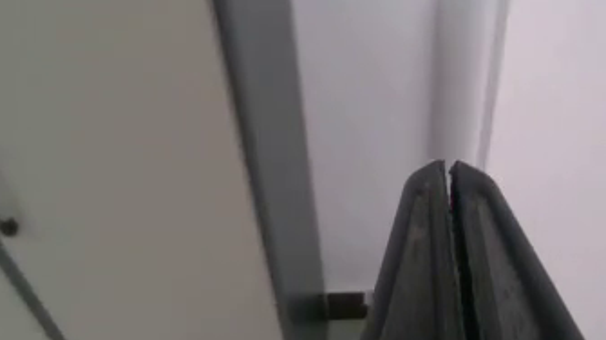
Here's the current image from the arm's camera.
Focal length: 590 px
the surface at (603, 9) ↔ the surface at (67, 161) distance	14.9 in
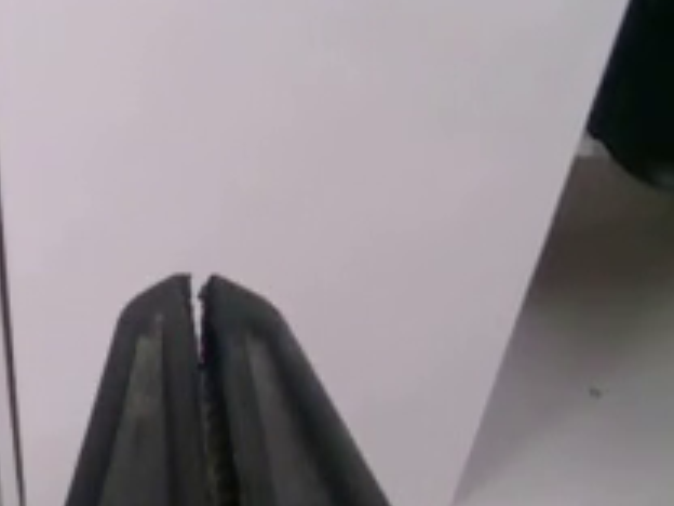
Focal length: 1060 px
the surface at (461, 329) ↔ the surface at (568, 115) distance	4.1 in
